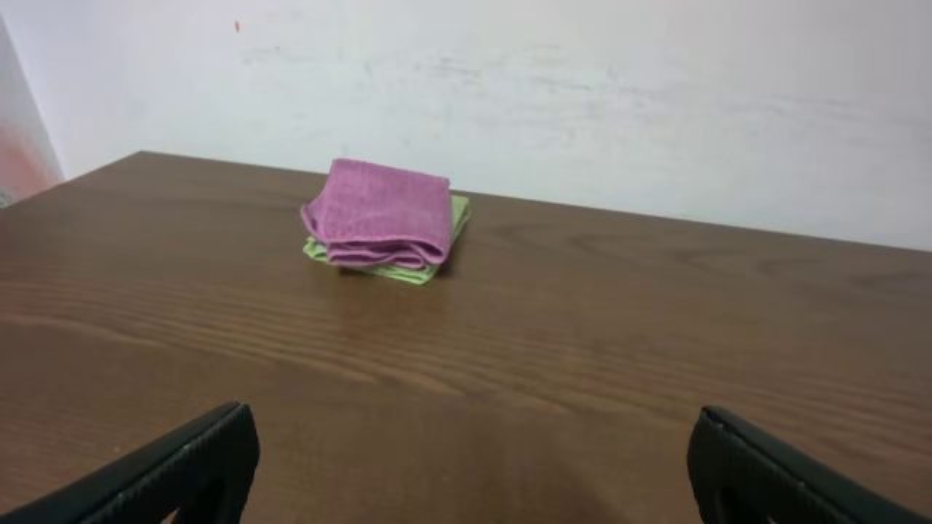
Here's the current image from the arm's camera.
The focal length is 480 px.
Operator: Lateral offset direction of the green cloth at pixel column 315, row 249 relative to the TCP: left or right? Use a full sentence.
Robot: In this image, the green cloth sits on the gripper's left.
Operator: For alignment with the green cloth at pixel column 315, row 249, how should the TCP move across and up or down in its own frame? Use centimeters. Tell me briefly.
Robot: Shift 14.8 centimeters to the left and 11.5 centimeters down.
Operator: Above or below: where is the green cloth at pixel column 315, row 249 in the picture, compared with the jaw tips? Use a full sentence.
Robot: The green cloth at pixel column 315, row 249 appears above the jaw tips in the picture.
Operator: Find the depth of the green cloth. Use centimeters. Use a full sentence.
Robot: Seen from the camera, the green cloth lies at a depth of 45.2 centimeters.
